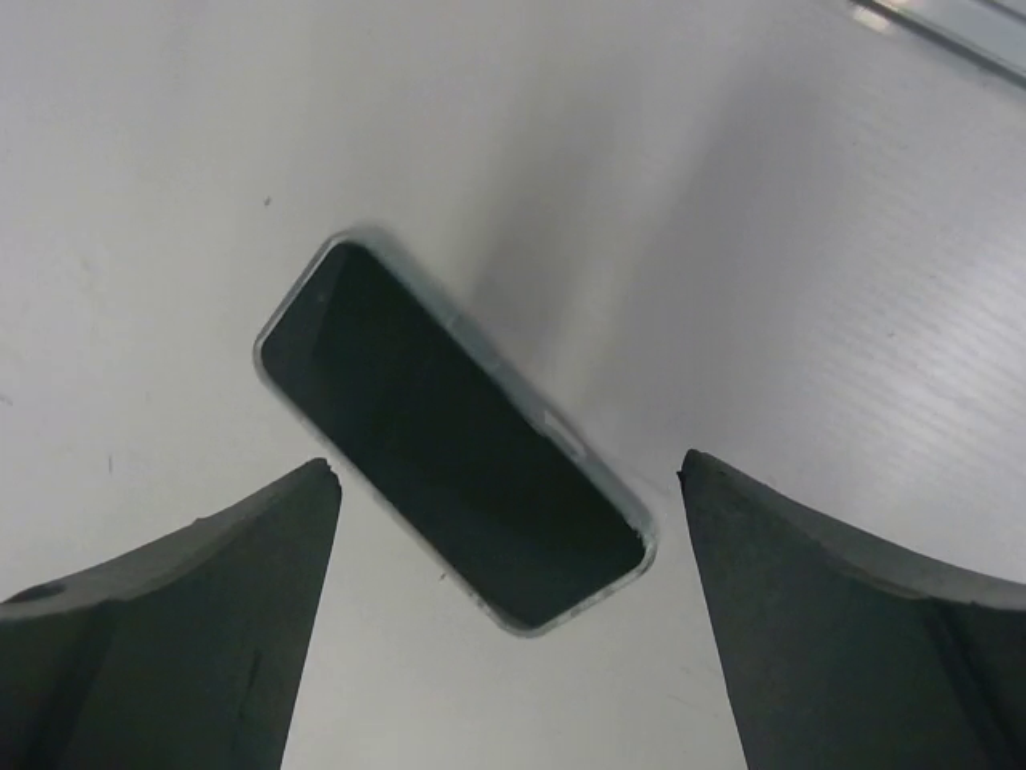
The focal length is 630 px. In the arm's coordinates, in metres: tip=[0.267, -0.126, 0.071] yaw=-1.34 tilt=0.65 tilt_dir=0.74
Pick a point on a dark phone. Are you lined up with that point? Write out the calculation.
Dark phone: at (454, 454)
Where the gripper would land, going straight down: (575, 392)
Offset right in the image ≈ -0.040 m
Offset up in the image ≈ -0.025 m
Image right, in the arm's axes = (cos(yaw), sin(yaw)) = (cos(-1.34), sin(-1.34)) = (0.229, -0.973)
Image up, in the arm's axes = (-sin(yaw), cos(yaw)) = (0.973, 0.229)
Move = offset right · image right + offset up · image up = -0.040 · (0.229, -0.973) + (-0.025) · (0.973, 0.229) = (-0.033, 0.033) m
New position = tip + move = (0.267, -0.126) + (-0.033, 0.033) = (0.234, -0.093) m
Distance to move = √((-0.033)² + 0.033²) = 0.047 m
Lined up (within 0.02 m)? 0.047 ≥ 0.02, so no
